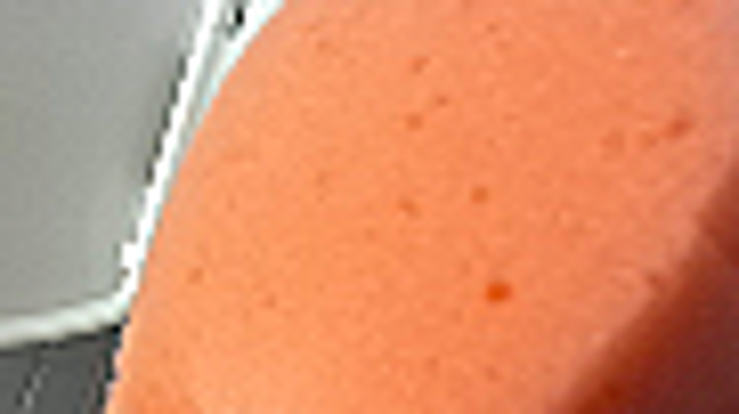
Depth estimate for point column 28, row 207, please. [cm] A rough figure will do. Answer in a sentence.
Relative to the camera, point column 28, row 207 sits at a depth of 42 centimetres.
Need depth of point column 133, row 60 from the camera. [cm] A rough figure will do. Tell me briefly.
The camera depth at point column 133, row 60 is 44 centimetres.
What's the z-distance of point column 150, row 44 from the camera (cm)? A rough figure will do. Tell me briefly.
The camera depth at point column 150, row 44 is 44 centimetres.
the depth at point column 198, row 20 (cm)? A rough figure will do. Answer in a sentence.
The camera sees point column 198, row 20 at a depth of 46 centimetres.
Estimate the camera's range to point column 255, row 12. [cm] A rough figure will do. Answer in a sentence.
The camera is separated from point column 255, row 12 by 44 centimetres.
Distance of point column 28, row 52 from camera < 30 centimetres? Yes or no?
No.
Compute the depth of point column 133, row 190 in camera coordinates. [cm] A rough figure will do. Answer in a sentence.
From the viewpoint of this photo, point column 133, row 190 is 46 centimetres away.
